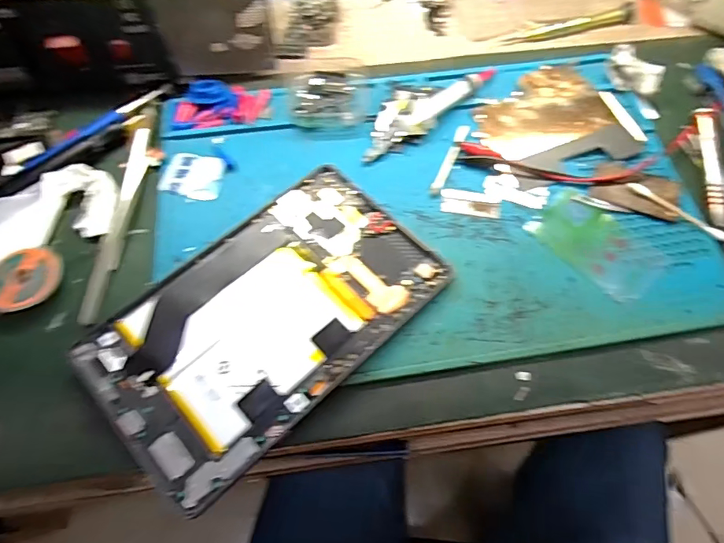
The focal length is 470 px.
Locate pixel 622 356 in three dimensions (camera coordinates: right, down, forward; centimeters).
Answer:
(16.1, 5.2, 28.7)

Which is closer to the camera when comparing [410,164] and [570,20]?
[410,164]

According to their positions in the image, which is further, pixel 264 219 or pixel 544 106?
pixel 544 106

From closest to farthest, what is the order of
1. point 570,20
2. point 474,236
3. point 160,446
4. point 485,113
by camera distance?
1. point 160,446
2. point 474,236
3. point 485,113
4. point 570,20

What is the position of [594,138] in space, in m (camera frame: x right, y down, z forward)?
(0.180, -0.102, 0.358)

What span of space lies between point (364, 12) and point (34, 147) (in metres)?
0.298

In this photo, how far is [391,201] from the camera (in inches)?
13.22

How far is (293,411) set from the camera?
0.269m

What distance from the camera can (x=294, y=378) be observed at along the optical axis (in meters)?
0.276

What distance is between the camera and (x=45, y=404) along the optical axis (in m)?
0.286

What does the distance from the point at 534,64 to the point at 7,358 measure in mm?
435

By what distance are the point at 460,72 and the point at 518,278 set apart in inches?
7.55

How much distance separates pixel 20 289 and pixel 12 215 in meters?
0.071

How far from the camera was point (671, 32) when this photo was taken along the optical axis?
0.420 metres

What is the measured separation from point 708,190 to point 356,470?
0.385 metres

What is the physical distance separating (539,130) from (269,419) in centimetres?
28.8

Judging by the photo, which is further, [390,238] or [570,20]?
[570,20]

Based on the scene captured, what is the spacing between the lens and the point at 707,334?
0.290 meters

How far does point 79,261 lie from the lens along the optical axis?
0.327m

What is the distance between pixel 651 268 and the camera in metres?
0.309

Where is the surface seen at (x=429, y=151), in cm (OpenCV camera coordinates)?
(5.2, -9.2, 35.9)

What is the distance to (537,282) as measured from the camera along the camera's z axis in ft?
1.017

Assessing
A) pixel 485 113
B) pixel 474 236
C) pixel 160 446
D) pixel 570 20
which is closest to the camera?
pixel 160 446
